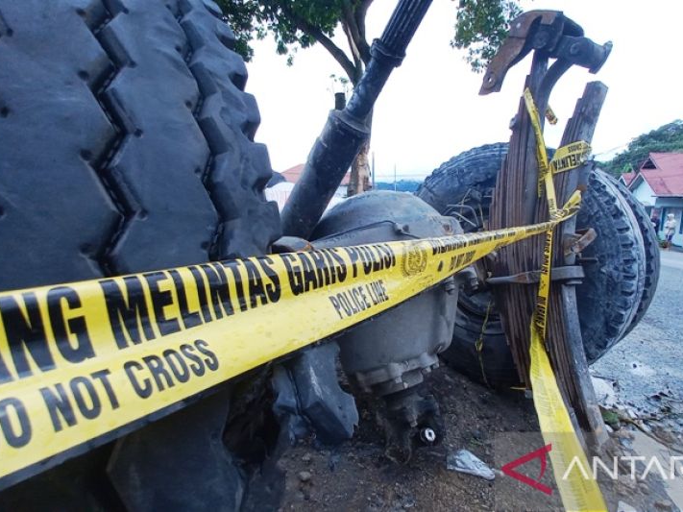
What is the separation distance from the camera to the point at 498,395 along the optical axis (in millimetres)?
2679

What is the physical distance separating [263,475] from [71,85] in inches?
34.7

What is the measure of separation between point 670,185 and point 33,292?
34.0 meters

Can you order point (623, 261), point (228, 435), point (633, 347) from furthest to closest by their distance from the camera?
point (633, 347), point (623, 261), point (228, 435)

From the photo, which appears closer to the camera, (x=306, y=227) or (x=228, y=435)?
(x=228, y=435)

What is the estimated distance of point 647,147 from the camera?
151 feet

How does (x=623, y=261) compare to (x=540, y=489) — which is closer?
(x=540, y=489)

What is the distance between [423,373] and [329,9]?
8.89 m

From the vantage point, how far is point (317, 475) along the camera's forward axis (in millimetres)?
1856

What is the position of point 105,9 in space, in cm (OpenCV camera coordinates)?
(-46, -49, 82)

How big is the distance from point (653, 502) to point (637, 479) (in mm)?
172

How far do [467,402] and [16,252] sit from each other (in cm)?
245

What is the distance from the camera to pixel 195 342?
69 cm

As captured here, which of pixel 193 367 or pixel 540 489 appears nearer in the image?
pixel 193 367

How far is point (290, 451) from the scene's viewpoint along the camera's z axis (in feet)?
6.58

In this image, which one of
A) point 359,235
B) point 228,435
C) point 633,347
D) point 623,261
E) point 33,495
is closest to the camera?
point 33,495

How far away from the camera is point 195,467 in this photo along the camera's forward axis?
816 millimetres

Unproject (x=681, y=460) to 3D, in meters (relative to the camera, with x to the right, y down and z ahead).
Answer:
(1.86, 1.12, 2.17)

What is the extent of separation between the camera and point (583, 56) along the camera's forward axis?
84.1 inches

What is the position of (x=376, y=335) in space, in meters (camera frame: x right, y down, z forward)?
(0.12, 0.27, 1.39)

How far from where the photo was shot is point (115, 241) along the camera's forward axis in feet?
2.47

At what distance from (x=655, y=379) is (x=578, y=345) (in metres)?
1.79

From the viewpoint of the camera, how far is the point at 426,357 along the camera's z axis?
4.86 ft
